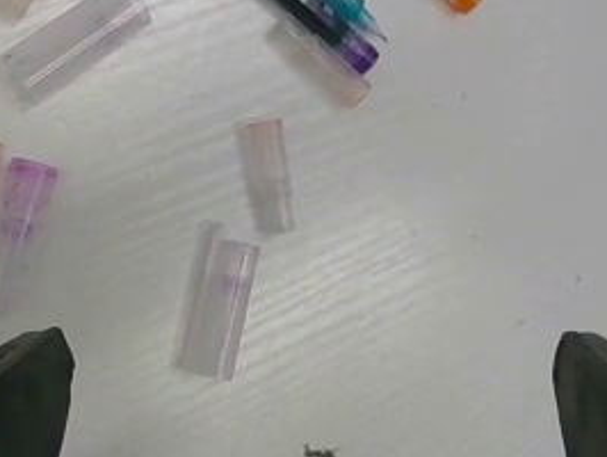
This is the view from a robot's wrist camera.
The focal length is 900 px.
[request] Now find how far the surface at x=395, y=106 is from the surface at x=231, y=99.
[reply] approximately 5.5 cm
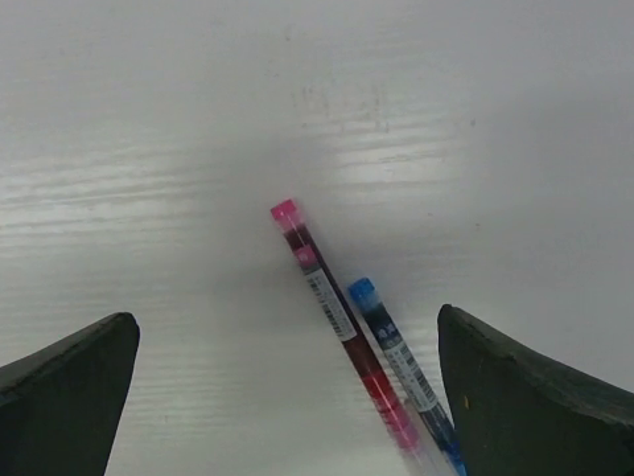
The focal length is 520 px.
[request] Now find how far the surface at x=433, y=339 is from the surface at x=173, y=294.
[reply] approximately 10.5 cm
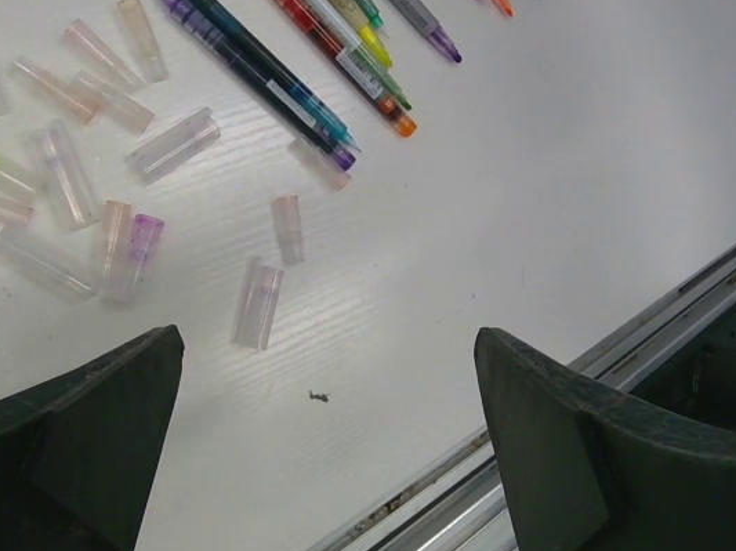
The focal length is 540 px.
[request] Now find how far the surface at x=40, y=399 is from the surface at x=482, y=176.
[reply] approximately 28.4 cm
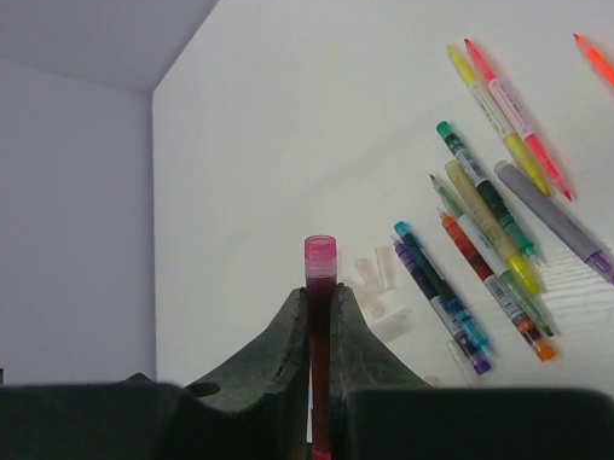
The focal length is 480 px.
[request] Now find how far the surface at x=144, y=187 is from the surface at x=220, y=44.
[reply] approximately 32.6 cm
